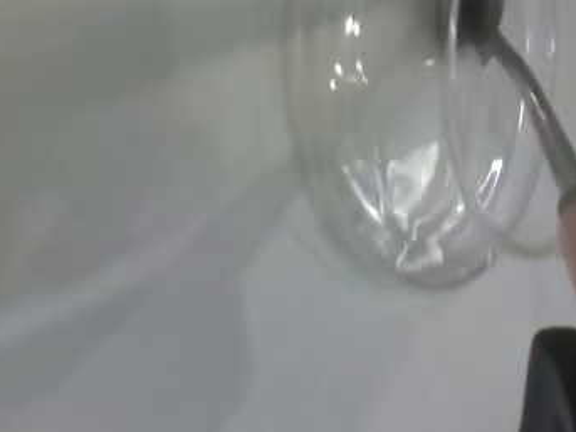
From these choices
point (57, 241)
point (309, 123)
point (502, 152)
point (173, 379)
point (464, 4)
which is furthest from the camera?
point (502, 152)

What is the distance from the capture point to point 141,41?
142 mm

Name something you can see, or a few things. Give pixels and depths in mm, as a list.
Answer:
- lid (402, 177): 202 mm

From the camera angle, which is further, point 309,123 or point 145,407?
point 309,123

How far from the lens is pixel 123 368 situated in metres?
0.15

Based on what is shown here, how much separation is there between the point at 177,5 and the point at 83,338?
4.9 cm

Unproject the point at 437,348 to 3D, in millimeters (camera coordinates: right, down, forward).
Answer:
(31, 28, 220)

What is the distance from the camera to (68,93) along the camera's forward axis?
13.2 cm

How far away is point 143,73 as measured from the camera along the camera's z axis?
14.3 cm

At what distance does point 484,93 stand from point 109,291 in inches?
4.53

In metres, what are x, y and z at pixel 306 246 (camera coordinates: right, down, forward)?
(0.003, 0.005, 0.178)

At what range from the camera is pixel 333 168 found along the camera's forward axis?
7.20 inches

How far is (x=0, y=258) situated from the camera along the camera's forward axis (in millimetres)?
127

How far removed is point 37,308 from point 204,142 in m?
0.04

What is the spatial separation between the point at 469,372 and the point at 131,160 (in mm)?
117

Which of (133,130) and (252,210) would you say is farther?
(252,210)

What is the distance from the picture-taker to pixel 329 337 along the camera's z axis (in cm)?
18.7

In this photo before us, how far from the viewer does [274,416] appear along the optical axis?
0.18 metres
